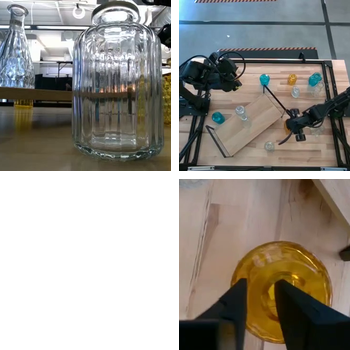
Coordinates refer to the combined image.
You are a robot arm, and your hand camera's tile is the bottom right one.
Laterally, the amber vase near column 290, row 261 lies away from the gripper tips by 1.6 centimetres right.
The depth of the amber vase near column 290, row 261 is 10.5 centimetres.
